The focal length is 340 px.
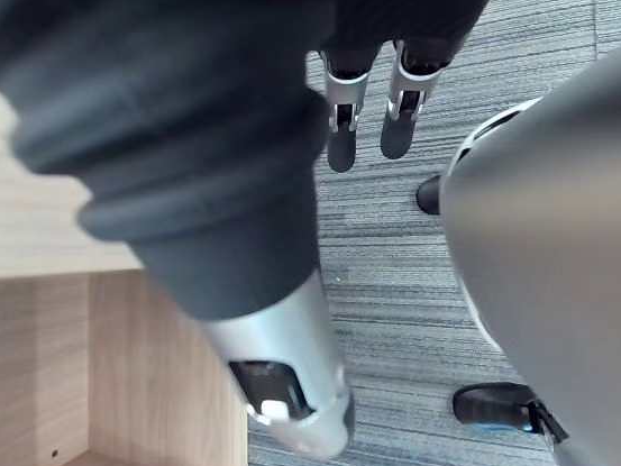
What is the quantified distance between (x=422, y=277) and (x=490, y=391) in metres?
0.199

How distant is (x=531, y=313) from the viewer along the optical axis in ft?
0.452

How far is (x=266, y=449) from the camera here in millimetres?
655

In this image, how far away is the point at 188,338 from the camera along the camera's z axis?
638 mm

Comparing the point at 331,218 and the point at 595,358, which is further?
the point at 331,218

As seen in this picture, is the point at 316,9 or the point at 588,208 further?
the point at 588,208

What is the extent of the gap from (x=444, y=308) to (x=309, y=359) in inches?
22.53

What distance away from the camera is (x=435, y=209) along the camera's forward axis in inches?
22.39

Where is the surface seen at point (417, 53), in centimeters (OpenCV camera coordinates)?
(3.7, -6.3, 12.3)

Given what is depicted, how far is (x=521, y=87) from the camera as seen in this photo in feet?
1.819

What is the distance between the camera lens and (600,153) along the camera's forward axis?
0.111m

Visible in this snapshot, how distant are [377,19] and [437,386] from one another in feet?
2.046

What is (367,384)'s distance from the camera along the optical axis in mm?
608

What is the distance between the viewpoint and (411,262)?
59.5cm

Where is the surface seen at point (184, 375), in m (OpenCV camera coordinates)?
(-0.242, 0.274, 0.635)

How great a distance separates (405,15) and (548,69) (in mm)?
623

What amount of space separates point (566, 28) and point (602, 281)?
0.612 m

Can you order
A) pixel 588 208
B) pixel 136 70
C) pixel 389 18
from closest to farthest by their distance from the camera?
pixel 136 70
pixel 389 18
pixel 588 208

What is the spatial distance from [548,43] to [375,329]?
1.731 ft

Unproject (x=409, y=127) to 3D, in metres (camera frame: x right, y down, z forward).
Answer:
(0.052, -0.056, 0.187)

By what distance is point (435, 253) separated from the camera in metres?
0.584

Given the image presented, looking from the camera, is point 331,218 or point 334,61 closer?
point 334,61

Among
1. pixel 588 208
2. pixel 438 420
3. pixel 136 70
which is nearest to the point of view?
pixel 136 70
